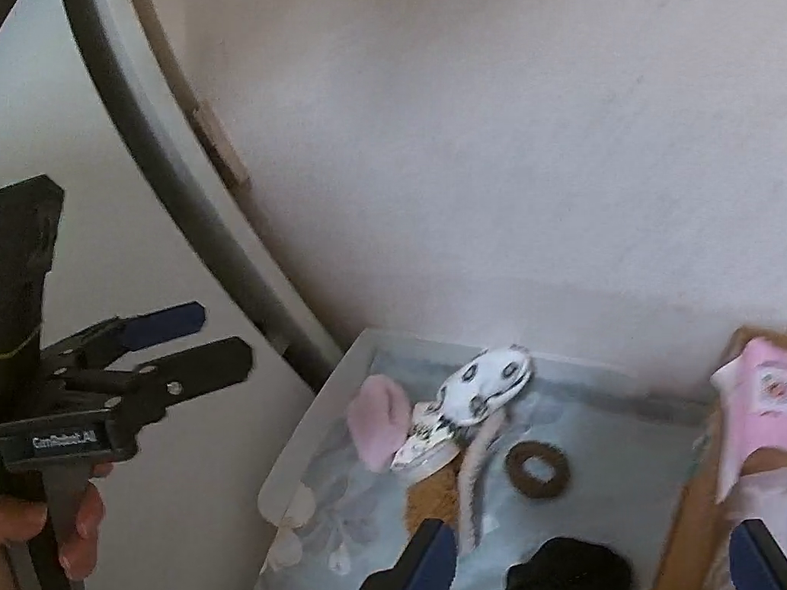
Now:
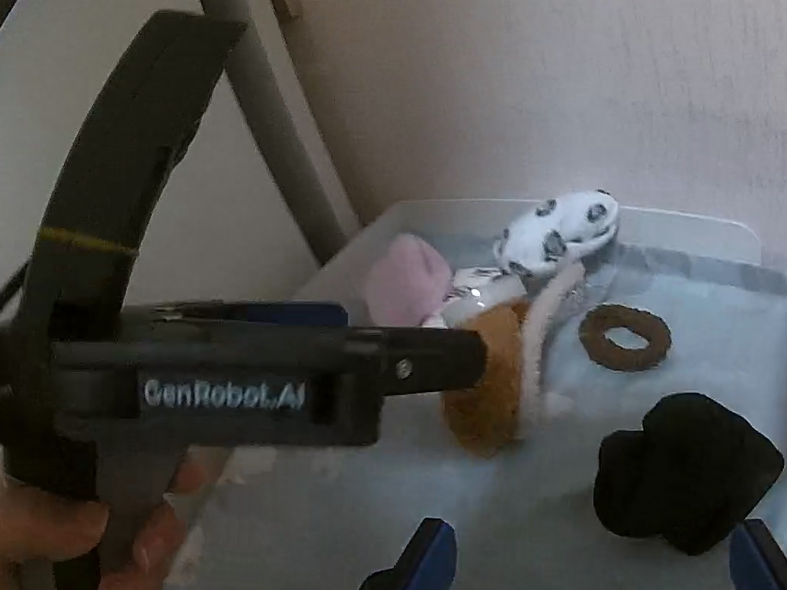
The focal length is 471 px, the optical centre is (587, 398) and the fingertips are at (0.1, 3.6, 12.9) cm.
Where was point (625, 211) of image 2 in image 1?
[537, 358]
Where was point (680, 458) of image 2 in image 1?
[561, 580]
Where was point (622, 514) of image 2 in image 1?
out of view
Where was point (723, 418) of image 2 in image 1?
[585, 556]
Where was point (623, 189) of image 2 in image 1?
[532, 341]
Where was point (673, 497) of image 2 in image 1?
out of view
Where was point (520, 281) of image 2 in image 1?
[454, 437]
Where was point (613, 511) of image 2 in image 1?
out of view
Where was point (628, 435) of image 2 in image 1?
[523, 567]
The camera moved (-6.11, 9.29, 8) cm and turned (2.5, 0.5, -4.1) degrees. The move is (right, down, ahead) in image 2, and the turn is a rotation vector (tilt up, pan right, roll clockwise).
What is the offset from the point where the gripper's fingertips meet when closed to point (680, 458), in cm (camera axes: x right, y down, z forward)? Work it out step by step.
Same point in image 1: (561, 580)
Lens distortion: too large to triangulate
Depth by eye: about 16.0 cm
Right of the camera = (x - centre x) * depth / focal length = (680 - 587) * 16.0 / 471 = 3.2 cm
Down from the camera = (y - centre y) * depth / focal length = (458 - 398) * 16.0 / 471 = 2.0 cm
Offset = (right, down, depth) - fingertips = (3.2, 2.0, 16.0) - (0.1, 3.6, 12.9) = (3.1, -1.6, 3.1) cm
If I closed now, would that point be between the fingertips? no
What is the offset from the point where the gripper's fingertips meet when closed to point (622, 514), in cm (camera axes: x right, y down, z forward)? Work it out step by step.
Same point in image 1: out of view, so can't triangulate
Depth by eye: about 16.2 cm
Right of the camera = (x - centre x) * depth / focal length = (622 - 587) * 16.2 / 471 = 1.2 cm
Down from the camera = (y - centre y) * depth / focal length = (514 - 398) * 16.2 / 471 = 4.0 cm
Offset = (right, down, depth) - fingertips = (1.2, 4.0, 16.2) - (0.1, 3.6, 12.9) = (1.1, 0.4, 3.3) cm
If I closed now, would that point be between the fingertips? no
